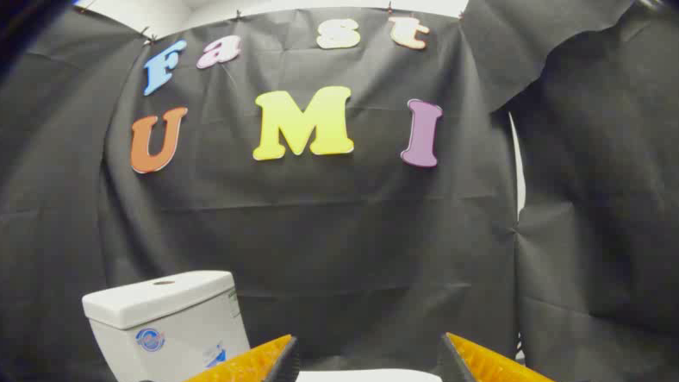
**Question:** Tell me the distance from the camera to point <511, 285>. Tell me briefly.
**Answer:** Estimated at 0.805 meters.

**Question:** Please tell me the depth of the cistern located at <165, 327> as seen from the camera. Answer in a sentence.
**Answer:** It's 0.320 meters away.

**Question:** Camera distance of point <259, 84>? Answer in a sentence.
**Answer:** It's roughly 1.036 meters from the lens.

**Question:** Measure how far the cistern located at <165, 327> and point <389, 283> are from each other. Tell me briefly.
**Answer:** About 0.831 meters.

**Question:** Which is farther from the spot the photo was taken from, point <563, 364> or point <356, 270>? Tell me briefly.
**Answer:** Point <356, 270>, I'd say.

